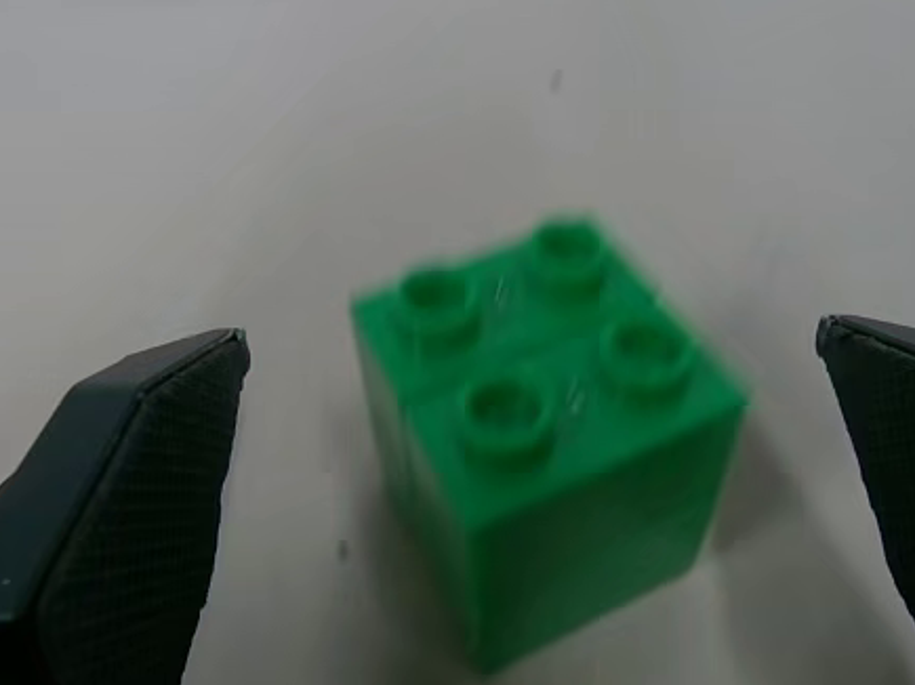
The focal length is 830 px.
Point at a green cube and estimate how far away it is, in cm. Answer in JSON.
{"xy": [545, 433], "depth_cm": 8.5}
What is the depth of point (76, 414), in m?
0.071
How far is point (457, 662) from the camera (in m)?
0.105
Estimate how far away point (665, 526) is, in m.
0.100
